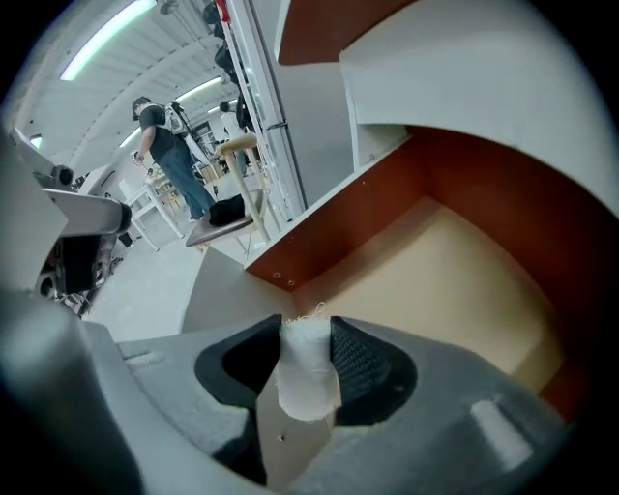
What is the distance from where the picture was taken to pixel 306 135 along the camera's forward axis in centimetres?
42.3

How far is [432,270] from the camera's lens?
0.137m

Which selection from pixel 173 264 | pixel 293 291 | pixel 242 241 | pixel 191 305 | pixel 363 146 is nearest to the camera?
pixel 191 305

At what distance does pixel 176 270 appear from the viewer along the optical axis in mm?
1447

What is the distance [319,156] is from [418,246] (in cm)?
46.7

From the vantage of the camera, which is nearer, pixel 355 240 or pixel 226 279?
pixel 226 279

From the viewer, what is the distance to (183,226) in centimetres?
216.4

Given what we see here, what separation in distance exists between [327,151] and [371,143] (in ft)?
1.351

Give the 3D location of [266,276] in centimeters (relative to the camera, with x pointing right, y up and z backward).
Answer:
(-5.6, -4.2, -20.7)

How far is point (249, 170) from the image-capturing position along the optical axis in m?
3.360

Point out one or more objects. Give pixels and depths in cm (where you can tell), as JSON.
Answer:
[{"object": "open brown wooden desk drawer", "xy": [338, 232], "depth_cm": 18.7}, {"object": "small white fabric scrap", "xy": [308, 372]}]

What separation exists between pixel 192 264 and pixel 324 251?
1821 millimetres

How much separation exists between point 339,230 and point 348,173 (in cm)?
47.5

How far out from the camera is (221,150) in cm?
33.3

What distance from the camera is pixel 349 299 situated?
18.6cm

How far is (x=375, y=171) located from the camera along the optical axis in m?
0.145

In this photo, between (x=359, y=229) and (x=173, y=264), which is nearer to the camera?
(x=359, y=229)

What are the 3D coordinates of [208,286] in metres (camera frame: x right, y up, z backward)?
(-0.101, -0.041, -0.135)
